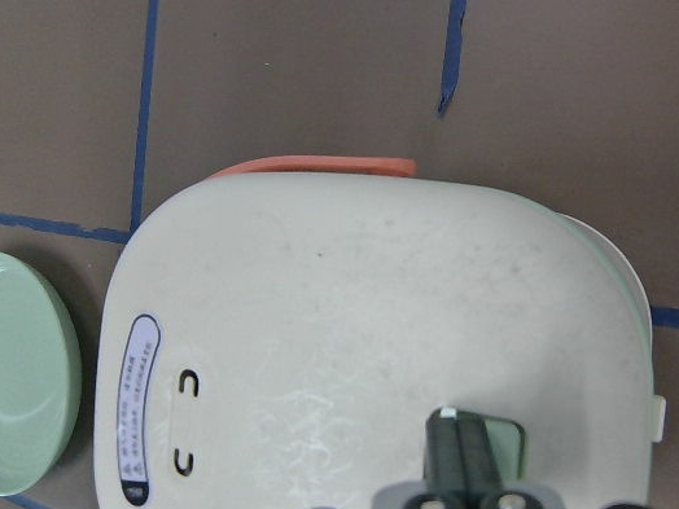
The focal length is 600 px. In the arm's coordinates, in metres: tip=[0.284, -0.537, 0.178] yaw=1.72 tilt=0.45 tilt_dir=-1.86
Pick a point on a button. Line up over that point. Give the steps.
Button: pixel (507, 438)
Where the gripper would land: (570, 364)
Offset right in the image ≈ 0.015 m (as if seen from straight overhead; perspective puts the point's pixel left of the landing spot)
Offset up in the image ≈ 0.007 m (as if seen from straight overhead; perspective puts the point's pixel below the landing spot)
Image right, in the arm's axes = (cos(yaw), sin(yaw)) = (cos(1.72), sin(1.72)) = (-0.149, 0.989)
Image up, in the arm's axes = (-sin(yaw), cos(yaw)) = (-0.989, -0.149)
Move = offset right × image right + offset up × image up = 0.015 × (-0.149, 0.989) + 0.007 × (-0.989, -0.149) = (-0.009, 0.014) m
Target = tip + move = (0.284, -0.537) + (-0.009, 0.014) = (0.275, -0.523) m
Distance to move = √((-0.009)² + 0.014²) = 0.017 m
Lined up to begin with (within 0.02 m)? 0.017 < 0.02, so yes
